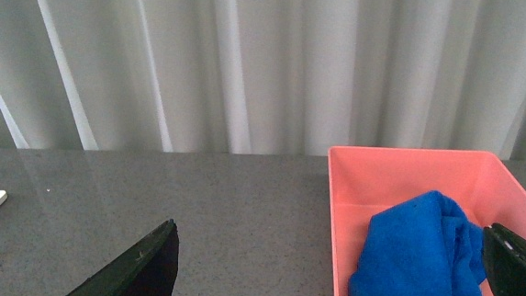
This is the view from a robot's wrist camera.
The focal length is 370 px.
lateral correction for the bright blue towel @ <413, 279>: right
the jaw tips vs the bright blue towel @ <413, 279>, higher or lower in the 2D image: higher
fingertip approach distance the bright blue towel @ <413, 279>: 0.193 m
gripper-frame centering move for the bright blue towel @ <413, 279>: 0.119 m right, then 0.245 m down
